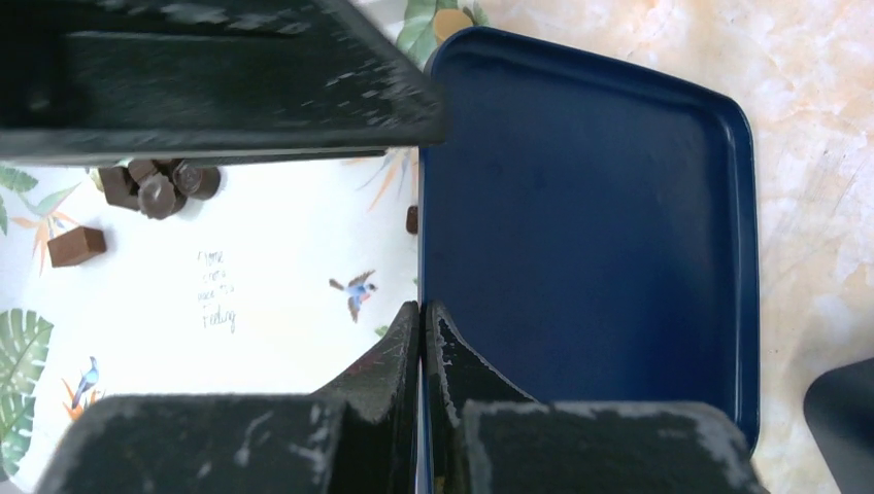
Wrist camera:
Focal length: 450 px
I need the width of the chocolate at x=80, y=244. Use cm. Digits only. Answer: 2.4
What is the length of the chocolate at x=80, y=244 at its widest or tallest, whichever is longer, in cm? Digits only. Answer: 3.8
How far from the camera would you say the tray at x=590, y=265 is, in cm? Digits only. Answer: 18.8
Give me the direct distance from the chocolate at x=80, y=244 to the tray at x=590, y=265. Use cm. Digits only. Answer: 34.2
